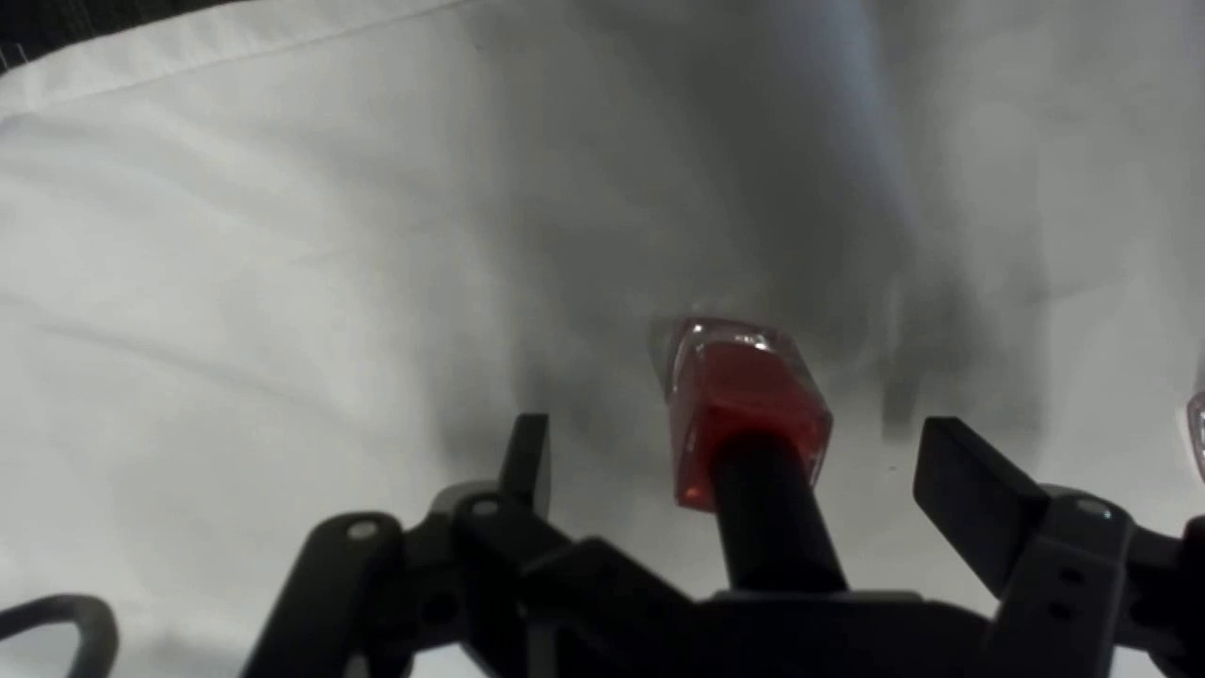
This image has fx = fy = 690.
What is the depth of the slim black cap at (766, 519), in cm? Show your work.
Real size ~ 1.7 cm
Opposite edges: (720, 531), (818, 507)
Size in the image = sqrt((818 - 720)**2 + (531 - 507)**2) = 101 px
Depth = focal length * real size / size in the image = 690 * 1.7 / 101 = 11.6 cm
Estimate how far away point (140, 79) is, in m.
0.153
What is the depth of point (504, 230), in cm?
16.3
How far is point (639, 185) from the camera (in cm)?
15.9
